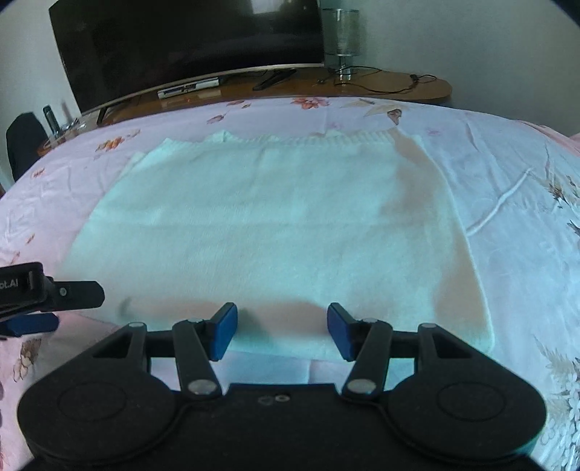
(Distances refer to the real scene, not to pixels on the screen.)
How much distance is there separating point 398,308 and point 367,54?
1123mm

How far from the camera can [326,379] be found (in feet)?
0.461

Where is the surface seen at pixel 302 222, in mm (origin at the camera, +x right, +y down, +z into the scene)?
(15, -21, 226)

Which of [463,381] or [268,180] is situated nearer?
[463,381]

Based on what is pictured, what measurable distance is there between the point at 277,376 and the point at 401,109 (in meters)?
0.451

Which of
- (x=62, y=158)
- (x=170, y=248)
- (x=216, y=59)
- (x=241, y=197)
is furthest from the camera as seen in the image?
(x=216, y=59)

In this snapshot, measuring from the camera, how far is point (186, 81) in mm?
851

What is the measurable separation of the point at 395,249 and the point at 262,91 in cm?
76.9

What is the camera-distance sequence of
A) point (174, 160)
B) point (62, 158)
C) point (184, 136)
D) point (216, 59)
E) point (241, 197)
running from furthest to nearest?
1. point (216, 59)
2. point (62, 158)
3. point (184, 136)
4. point (174, 160)
5. point (241, 197)

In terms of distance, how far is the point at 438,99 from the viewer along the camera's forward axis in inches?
27.25

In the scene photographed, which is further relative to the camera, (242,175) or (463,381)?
(242,175)

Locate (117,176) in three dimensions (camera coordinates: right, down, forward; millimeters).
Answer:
(-252, -106, 341)

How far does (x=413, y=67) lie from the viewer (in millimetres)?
853

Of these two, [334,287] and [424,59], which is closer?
[334,287]

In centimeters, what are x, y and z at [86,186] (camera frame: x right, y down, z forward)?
(-31.7, -9.6, 33.6)

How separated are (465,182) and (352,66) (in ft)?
2.972

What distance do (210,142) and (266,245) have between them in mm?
210

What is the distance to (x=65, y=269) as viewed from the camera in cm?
21.7

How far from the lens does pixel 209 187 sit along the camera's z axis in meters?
0.267

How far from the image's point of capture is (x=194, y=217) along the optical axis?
24.5 centimetres

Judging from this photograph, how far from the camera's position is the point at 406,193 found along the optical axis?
226 millimetres

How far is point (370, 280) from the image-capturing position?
18.2 cm

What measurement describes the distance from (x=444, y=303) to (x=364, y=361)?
0.418ft
